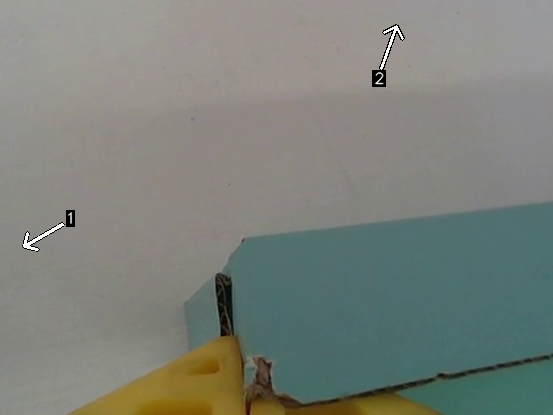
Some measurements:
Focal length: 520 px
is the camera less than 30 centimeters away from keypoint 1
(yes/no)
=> Yes
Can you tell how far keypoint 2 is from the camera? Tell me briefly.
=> Roughly 23.6 centimeters from the viewpoint.
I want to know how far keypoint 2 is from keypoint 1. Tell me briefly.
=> I get 18.4 centimeters.
